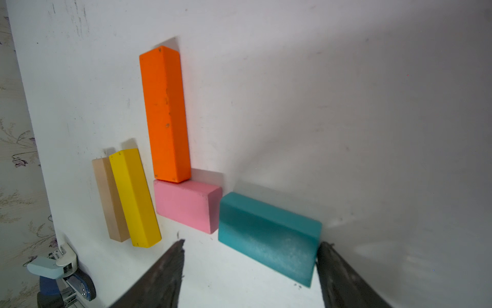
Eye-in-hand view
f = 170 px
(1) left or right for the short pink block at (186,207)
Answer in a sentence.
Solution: Pretty sure it's left.
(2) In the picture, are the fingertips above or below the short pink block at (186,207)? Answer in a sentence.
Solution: In the picture, the fingertips are below the short pink block at (186,207).
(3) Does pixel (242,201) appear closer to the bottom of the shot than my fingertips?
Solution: No.
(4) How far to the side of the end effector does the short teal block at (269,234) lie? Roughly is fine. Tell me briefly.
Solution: Maybe 7 millimetres right.
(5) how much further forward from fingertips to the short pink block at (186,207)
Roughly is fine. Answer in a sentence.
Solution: That'd be 31 millimetres.
